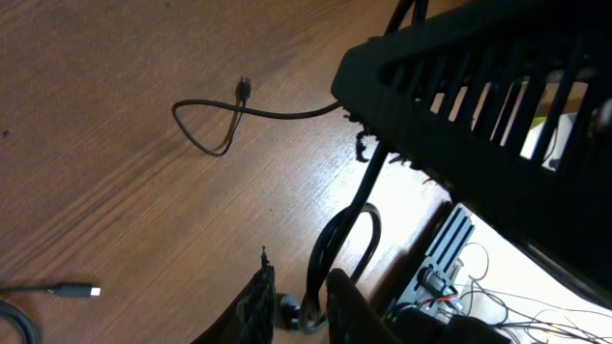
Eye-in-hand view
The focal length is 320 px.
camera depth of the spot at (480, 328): 12 in
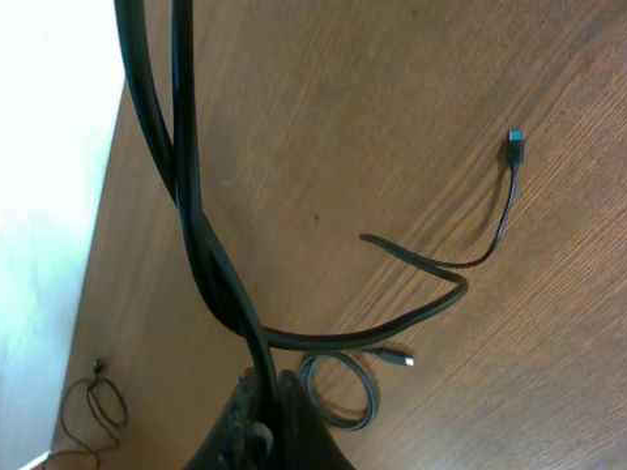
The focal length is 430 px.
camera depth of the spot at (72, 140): 20 in
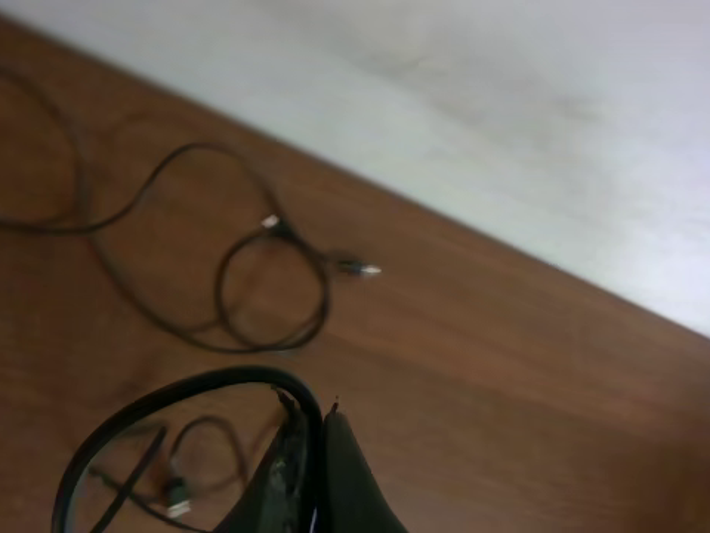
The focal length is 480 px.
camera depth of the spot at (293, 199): 16 in
